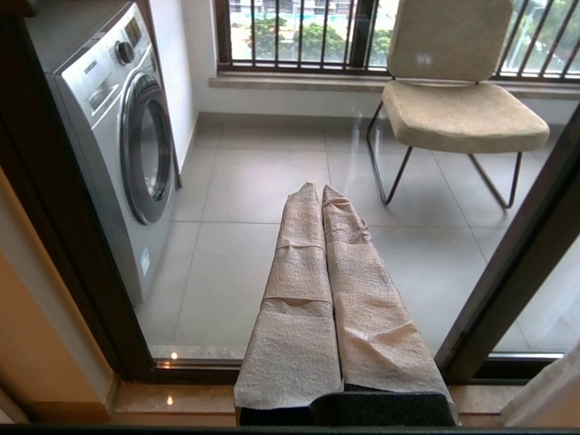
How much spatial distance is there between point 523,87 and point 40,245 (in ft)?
7.504

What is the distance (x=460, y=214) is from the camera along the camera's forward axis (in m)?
1.675

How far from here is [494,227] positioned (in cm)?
161.7

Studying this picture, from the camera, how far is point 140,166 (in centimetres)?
109.7

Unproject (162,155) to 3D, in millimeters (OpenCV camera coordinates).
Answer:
(-437, -211, 1356)

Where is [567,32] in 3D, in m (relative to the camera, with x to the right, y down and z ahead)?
(1.346, -0.899, 1.921)

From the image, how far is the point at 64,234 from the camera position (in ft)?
2.359

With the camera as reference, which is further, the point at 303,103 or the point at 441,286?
the point at 303,103

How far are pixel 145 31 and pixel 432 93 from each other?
3.817 ft

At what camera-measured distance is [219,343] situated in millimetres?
1243

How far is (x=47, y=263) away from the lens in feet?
2.483

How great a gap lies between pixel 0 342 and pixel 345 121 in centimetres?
179.4

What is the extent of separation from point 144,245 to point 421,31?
1.372m

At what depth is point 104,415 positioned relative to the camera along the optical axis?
102.6 cm

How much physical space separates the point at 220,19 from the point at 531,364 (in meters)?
1.855

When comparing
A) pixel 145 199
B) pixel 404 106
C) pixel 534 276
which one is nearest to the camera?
pixel 534 276

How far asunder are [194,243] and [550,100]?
1968 mm

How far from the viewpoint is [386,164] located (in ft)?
6.235

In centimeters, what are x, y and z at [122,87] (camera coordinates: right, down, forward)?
(-42.7, -33.2, 100.7)

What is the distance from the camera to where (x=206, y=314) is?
131.5cm

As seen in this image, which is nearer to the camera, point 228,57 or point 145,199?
point 145,199

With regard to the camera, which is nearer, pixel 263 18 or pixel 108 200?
pixel 108 200

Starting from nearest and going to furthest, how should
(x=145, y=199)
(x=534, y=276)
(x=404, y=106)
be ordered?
(x=534, y=276) → (x=145, y=199) → (x=404, y=106)
